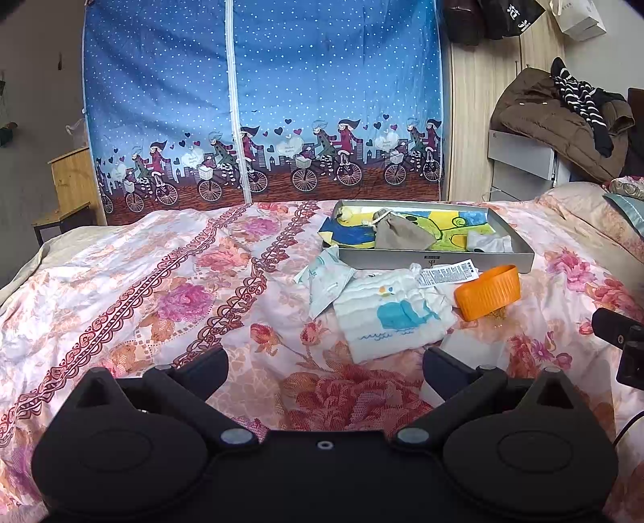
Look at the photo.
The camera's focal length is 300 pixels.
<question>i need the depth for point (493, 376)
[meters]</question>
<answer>It's roughly 0.088 m from the lens.</answer>
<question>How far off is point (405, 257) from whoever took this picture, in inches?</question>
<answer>16.9 in.</answer>
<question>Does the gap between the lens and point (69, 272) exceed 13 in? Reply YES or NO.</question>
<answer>YES</answer>
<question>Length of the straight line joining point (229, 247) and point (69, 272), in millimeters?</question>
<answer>roughly 378 mm</answer>
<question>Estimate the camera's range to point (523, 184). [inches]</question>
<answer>I'd say 35.9 in.</answer>
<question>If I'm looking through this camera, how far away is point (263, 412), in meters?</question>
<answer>Approximately 0.232 m.</answer>
